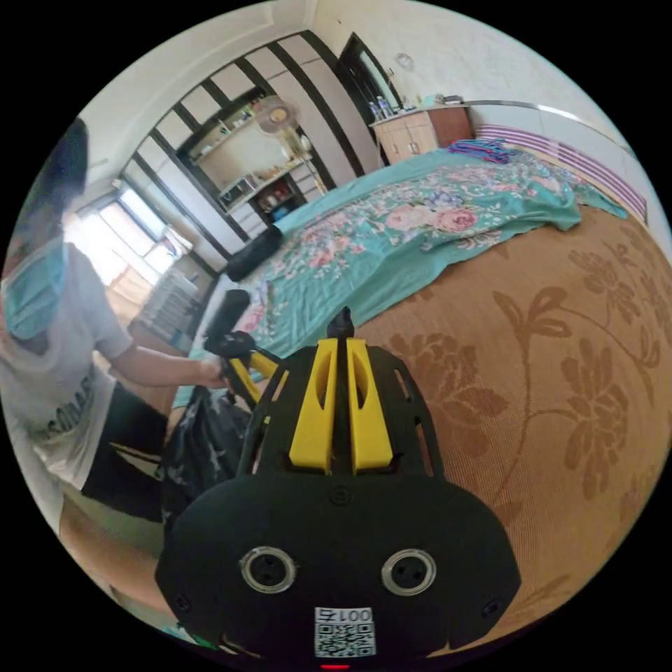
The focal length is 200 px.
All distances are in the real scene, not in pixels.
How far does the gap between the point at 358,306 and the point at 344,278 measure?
0.452 feet

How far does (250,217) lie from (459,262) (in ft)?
14.97

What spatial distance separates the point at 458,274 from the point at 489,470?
39.6 centimetres

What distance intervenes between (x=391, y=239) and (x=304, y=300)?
324 mm

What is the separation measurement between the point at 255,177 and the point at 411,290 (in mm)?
4422

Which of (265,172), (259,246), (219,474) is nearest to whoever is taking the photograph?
(219,474)

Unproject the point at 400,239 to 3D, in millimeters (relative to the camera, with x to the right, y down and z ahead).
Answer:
(177, -298, 506)

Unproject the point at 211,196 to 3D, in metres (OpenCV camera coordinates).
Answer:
(-2.652, -3.057, 2.902)

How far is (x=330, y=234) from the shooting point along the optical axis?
77.8cm

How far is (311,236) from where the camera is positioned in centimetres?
85.9

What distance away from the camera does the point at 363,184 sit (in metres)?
1.07

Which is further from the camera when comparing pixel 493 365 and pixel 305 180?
pixel 305 180

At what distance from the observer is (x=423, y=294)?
408 millimetres

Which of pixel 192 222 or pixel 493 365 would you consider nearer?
pixel 493 365

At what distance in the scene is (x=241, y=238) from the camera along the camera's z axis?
3.82 m

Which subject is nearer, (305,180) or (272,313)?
(272,313)

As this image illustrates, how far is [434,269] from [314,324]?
0.33 m

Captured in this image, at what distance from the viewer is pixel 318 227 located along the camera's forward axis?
0.90 metres

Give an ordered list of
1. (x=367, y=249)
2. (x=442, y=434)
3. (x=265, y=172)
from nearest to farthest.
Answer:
(x=442, y=434)
(x=367, y=249)
(x=265, y=172)

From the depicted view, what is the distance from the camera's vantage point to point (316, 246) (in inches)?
30.28

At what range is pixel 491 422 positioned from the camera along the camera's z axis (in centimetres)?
23.1

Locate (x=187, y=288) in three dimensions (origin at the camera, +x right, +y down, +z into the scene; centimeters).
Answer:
(-273.6, -100.3, 286.9)

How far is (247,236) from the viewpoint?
381.2 centimetres
